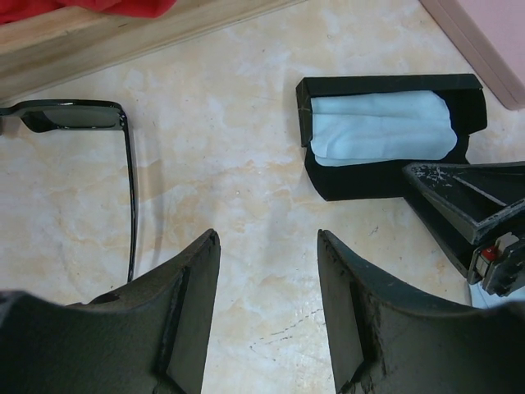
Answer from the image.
Operator: Which side would I find the cloth at x=363, y=129 on relative to my fingers, left or right?
Robot: right
Operator: Could you estimate how far the black case at x=381, y=180 is from the camera? Use inches. A rough figure will do. Digits only.
Robot: 11
Operator: What distance separates the cloth at x=363, y=129 from the camera? Use inches. A rough figure will do. Digits only.
Robot: 11
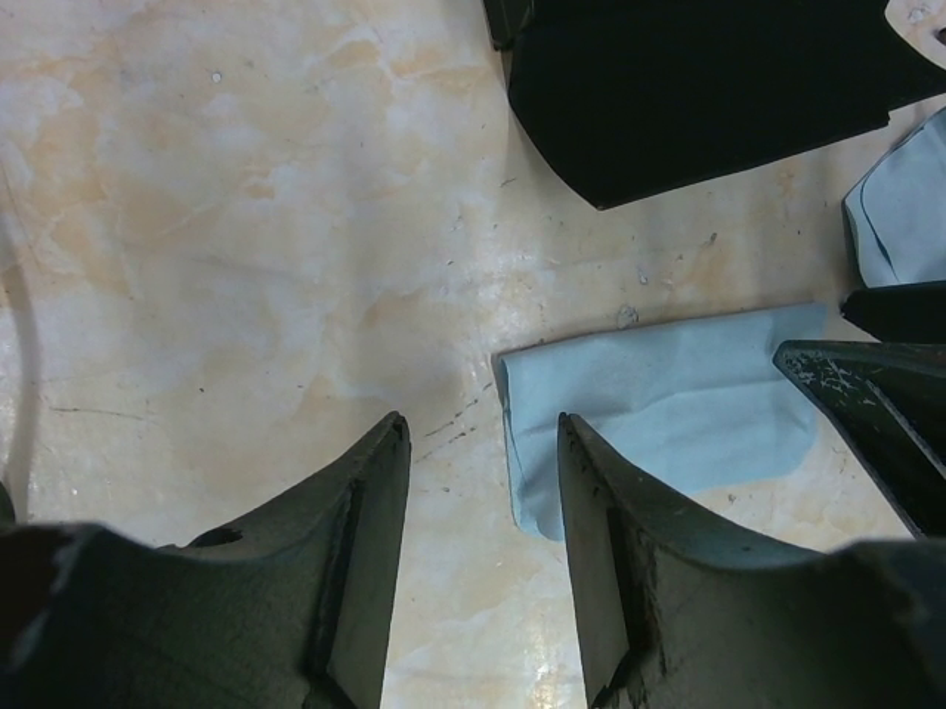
Operator: Which side would I find the light blue cloth at x=688, y=398 on relative to my fingers, left or right?
Robot: right
Operator: Could you estimate how far the light blue cloth at x=688, y=398 is from the camera? Use inches. A rough figure will do. Digits only.
Robot: 8
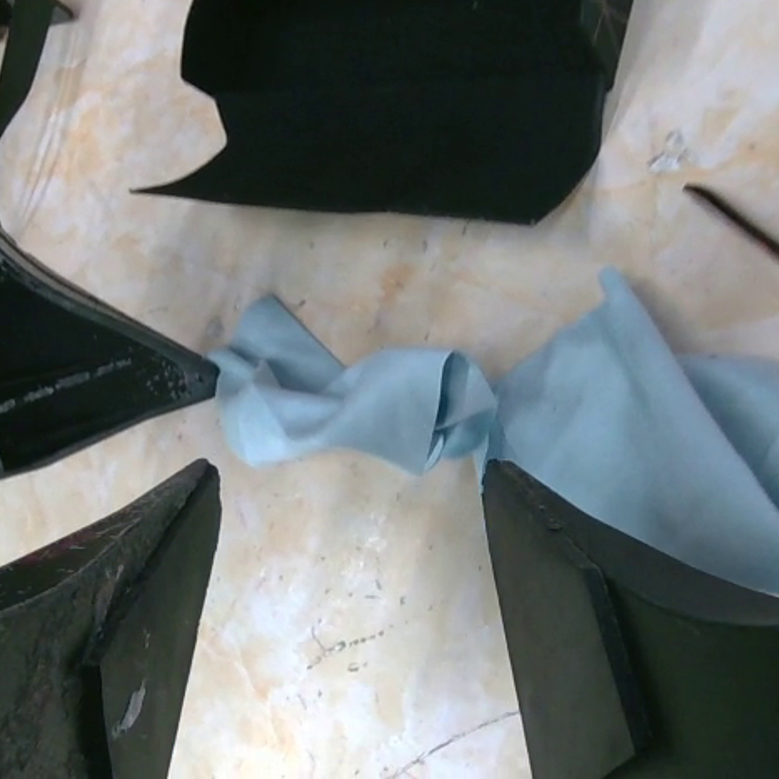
Operator: Which side would I find the pale blue soft cloth at x=723, y=461 on relative to my fingers, left or right?
Robot: right
Operator: Could you estimate how far the pale blue soft cloth at x=723, y=461 is from the camera? Use inches. A rough figure will do. Digits only.
Robot: 5
